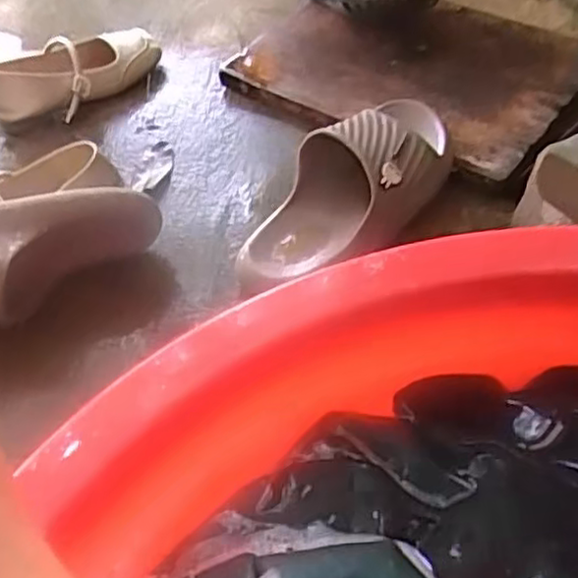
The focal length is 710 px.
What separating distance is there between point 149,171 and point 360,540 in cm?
47.7

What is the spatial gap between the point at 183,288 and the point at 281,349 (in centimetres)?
28.0

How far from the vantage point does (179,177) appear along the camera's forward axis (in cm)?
73.9

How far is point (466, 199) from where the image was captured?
2.261 ft

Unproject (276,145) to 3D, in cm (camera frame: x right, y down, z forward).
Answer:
(-1.3, -15.3, 76.4)

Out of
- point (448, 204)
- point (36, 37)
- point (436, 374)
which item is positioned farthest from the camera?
point (36, 37)

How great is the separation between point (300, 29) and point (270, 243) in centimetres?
33.7

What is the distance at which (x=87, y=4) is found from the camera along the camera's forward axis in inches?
38.01

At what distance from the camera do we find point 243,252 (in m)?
0.658

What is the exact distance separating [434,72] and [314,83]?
0.163 meters

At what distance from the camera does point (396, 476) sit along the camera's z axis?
15.97 inches

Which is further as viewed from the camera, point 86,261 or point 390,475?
point 86,261

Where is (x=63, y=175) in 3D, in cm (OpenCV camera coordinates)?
(-21.7, -10.9, 69.3)

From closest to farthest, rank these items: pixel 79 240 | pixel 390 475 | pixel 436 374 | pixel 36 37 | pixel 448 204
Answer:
pixel 390 475 → pixel 436 374 → pixel 79 240 → pixel 448 204 → pixel 36 37

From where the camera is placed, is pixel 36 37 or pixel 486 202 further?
pixel 36 37

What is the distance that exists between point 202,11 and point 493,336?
2.243 ft

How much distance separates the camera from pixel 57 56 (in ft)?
2.538

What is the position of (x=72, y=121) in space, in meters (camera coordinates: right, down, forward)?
(-0.239, -0.185, 0.793)

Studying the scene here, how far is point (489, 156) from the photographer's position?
71.6 cm

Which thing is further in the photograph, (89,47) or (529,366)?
(89,47)

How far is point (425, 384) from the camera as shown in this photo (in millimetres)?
456

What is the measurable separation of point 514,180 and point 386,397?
1.092 ft

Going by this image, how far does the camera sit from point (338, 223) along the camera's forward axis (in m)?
0.660
